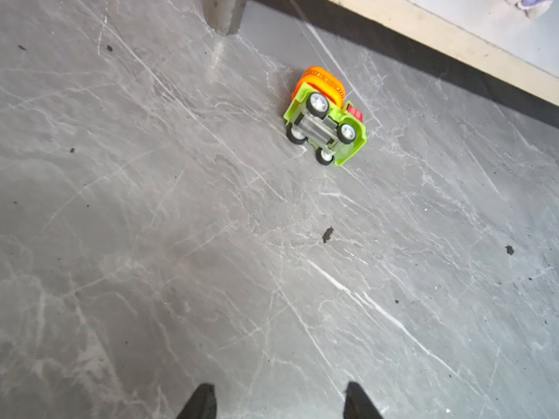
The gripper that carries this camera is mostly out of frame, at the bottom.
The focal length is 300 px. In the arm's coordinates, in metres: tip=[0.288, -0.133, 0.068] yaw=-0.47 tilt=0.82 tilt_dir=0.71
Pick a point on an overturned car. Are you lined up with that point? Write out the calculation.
Overturned car: at (323, 118)
Spot straight below the gripper: (231, 373)
Gap right in the picture ≈ 0.040 m
Gap up in the picture ≈ 0.125 m
Picture right, in the arm's axes = (cos(yaw), sin(yaw)) = (cos(-0.47), sin(-0.47)) = (0.892, -0.453)
Picture up, in the arm's axes = (-sin(yaw), cos(yaw)) = (0.453, 0.892)
Move = gap right × picture right + gap up × picture up = 0.040 × (0.892, -0.453) + 0.125 × (0.453, 0.892) = (0.092, 0.093) m
Target = tip + move = (0.288, -0.133) + (0.092, 0.093) = (0.380, -0.040) m
Length of the move = √(0.092² + 0.093²) = 0.131 m
Lined up (within 0.02 m)? 0.131 ≥ 0.02, so no
